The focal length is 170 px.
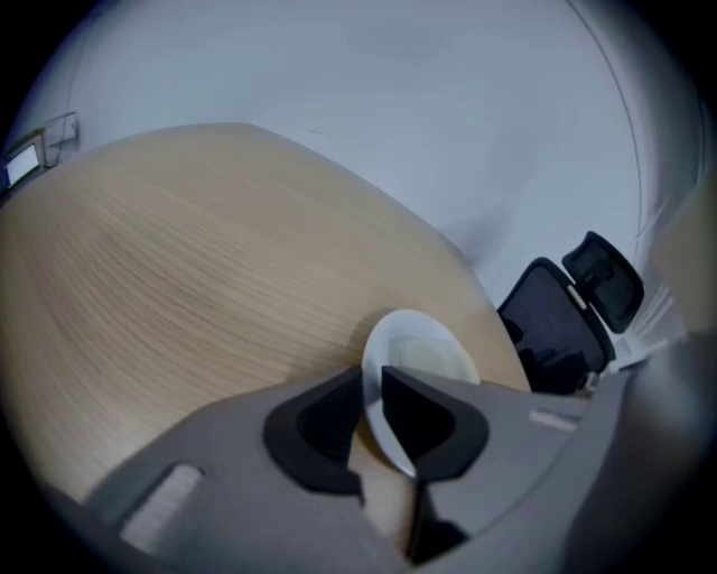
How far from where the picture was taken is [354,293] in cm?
17.3

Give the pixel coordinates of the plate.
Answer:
[431,353]

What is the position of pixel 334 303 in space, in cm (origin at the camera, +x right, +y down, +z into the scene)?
(-2.4, 1.5, 15.0)

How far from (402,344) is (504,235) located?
32.10 inches

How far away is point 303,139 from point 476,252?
2.721 feet

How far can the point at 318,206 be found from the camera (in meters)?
0.245

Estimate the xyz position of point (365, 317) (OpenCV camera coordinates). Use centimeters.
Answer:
(0.4, 3.1, 16.1)

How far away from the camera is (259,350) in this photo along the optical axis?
0.308ft

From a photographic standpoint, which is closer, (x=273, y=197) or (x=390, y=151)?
(x=273, y=197)

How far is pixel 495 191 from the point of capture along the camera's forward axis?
1.636 feet

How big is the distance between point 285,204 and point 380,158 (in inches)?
17.22

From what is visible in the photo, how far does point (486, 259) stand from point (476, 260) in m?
0.058

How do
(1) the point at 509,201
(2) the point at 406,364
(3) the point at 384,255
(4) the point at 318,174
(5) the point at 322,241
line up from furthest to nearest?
(1) the point at 509,201 → (4) the point at 318,174 → (3) the point at 384,255 → (5) the point at 322,241 → (2) the point at 406,364

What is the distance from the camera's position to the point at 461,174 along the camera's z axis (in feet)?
1.575

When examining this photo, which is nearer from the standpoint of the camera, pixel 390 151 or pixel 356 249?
pixel 356 249

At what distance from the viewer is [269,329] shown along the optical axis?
0.106 m

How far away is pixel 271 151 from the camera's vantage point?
0.298m

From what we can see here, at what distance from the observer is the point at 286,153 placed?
1.090 feet
